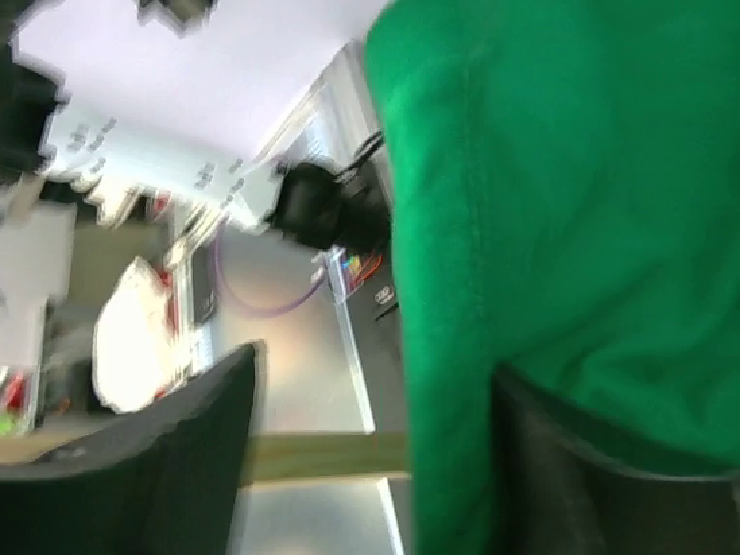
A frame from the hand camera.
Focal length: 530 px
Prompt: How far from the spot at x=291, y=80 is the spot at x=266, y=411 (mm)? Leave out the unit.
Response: 481

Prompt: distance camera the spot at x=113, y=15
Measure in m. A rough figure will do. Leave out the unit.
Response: 0.64

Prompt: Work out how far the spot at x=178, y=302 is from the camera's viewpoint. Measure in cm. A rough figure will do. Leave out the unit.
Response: 102

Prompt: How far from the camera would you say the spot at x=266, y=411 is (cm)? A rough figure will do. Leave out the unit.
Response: 71

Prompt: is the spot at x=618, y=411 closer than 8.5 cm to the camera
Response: no

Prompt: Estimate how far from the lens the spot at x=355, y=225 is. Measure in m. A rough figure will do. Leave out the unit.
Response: 0.56

